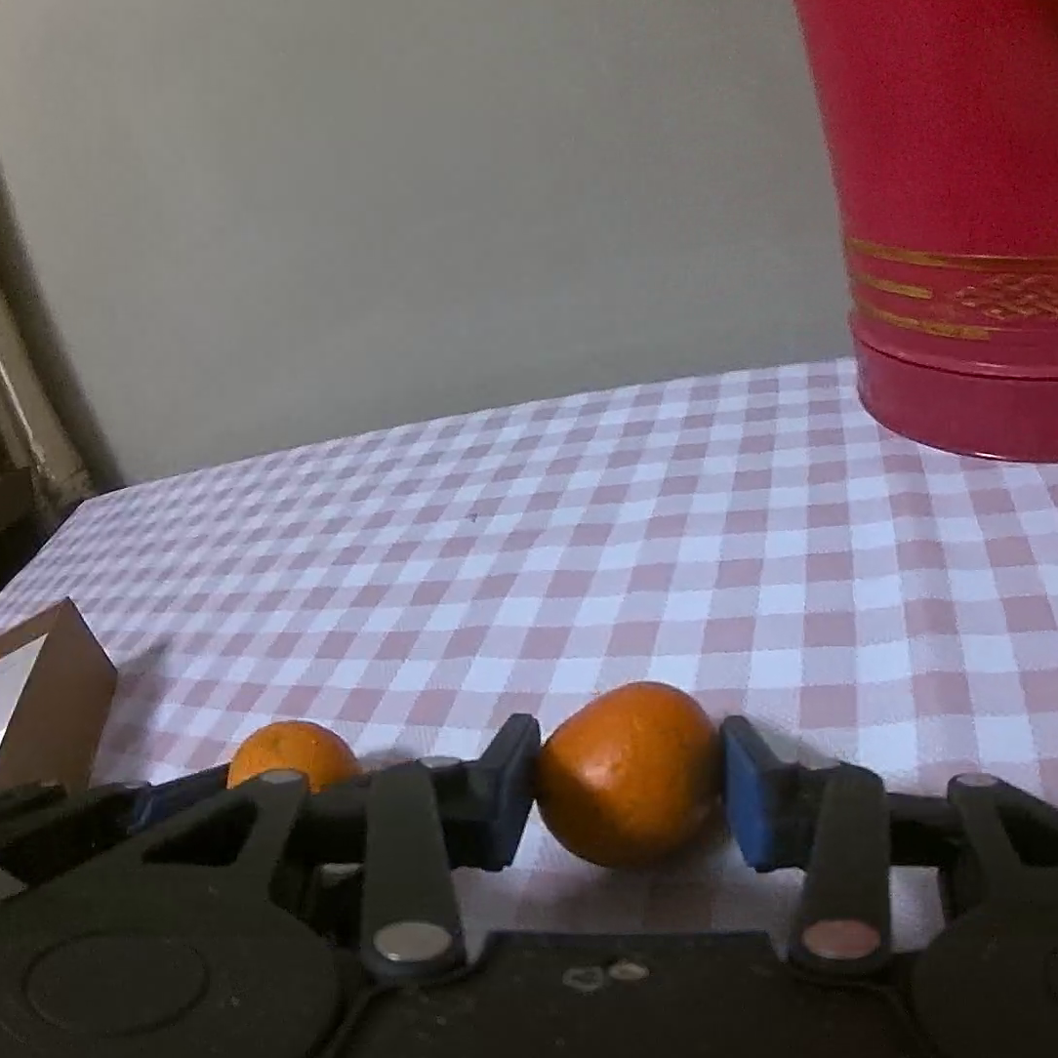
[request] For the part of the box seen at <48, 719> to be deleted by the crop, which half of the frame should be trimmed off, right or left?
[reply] left
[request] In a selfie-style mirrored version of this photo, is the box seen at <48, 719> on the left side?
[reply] no
